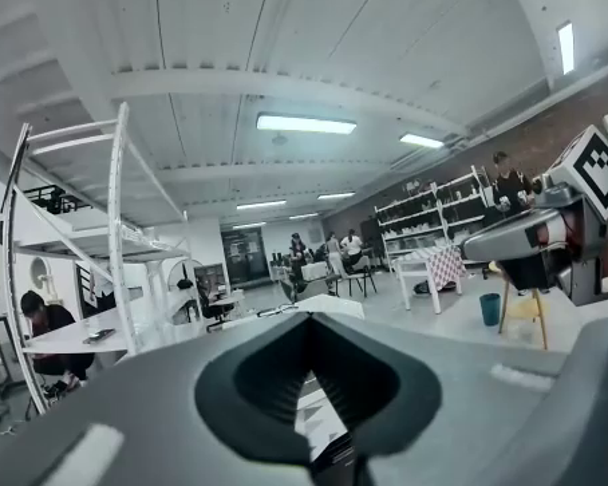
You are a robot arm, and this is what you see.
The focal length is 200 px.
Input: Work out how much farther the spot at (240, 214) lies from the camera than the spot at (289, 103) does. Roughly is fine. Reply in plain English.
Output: 2.9 meters, approximately.
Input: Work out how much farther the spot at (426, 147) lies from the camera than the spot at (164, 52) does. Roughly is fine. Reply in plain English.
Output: 2.7 meters, approximately.
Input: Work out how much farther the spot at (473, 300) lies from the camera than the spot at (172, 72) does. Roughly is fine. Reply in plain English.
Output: 1.1 meters, approximately.
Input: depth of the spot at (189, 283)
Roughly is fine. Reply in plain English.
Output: 2.7 meters.
